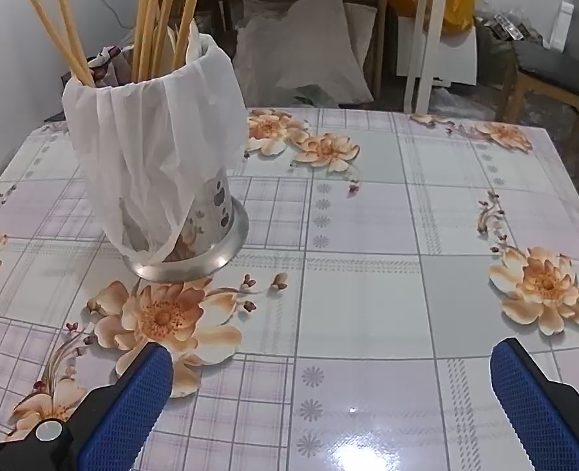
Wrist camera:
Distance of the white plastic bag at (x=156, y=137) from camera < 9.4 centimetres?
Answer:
no
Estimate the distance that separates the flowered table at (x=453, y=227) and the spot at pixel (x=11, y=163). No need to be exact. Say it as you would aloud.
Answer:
fifty-nine centimetres
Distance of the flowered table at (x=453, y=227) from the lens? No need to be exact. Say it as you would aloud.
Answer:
thirty-five centimetres
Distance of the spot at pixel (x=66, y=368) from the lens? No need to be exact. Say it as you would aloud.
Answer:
twenty-six centimetres
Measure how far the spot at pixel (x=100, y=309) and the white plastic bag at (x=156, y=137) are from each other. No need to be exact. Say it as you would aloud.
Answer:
sixteen centimetres
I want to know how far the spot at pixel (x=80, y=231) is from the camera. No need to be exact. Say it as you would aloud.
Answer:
thirty-seven centimetres
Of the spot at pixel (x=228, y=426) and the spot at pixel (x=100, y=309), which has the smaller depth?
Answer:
the spot at pixel (x=228, y=426)
